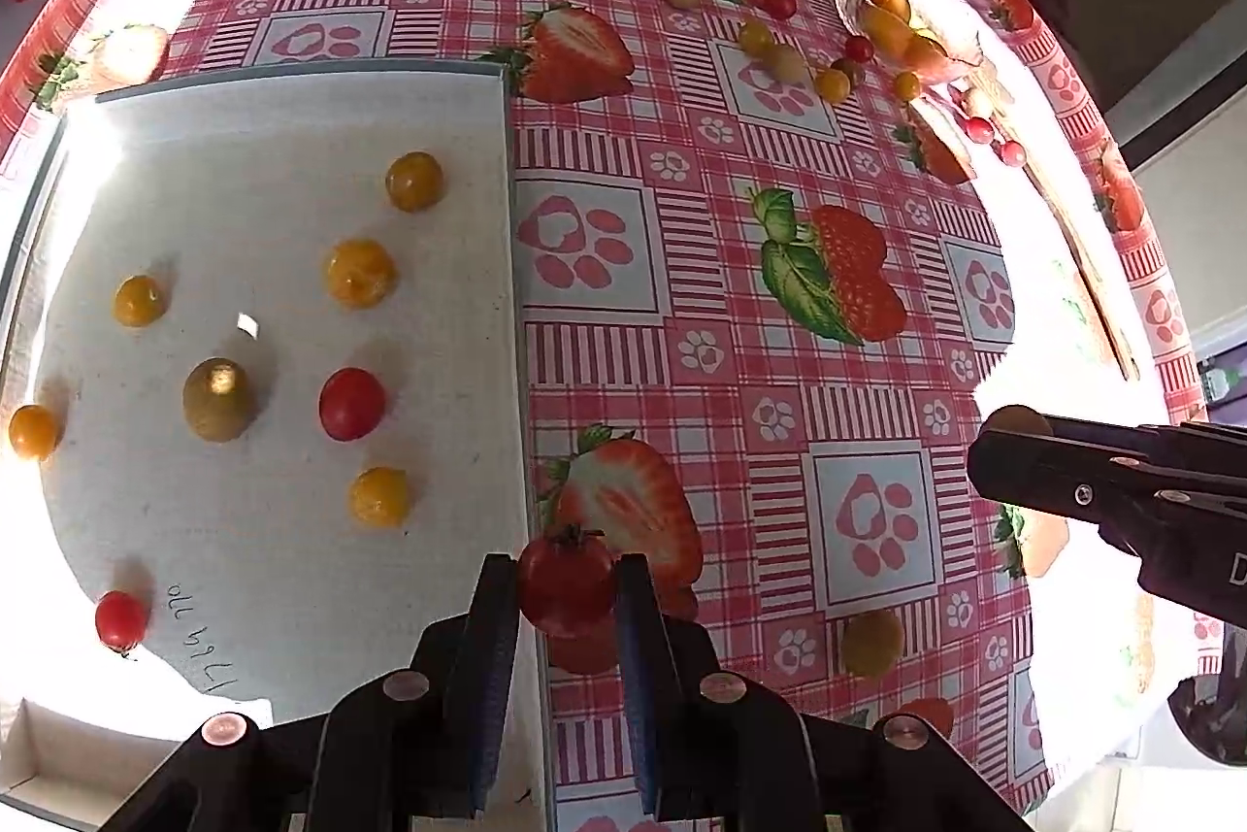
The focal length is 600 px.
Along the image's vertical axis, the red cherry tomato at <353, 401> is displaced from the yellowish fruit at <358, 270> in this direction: down.
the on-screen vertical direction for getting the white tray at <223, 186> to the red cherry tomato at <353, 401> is down
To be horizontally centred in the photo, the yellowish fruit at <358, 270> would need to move right.
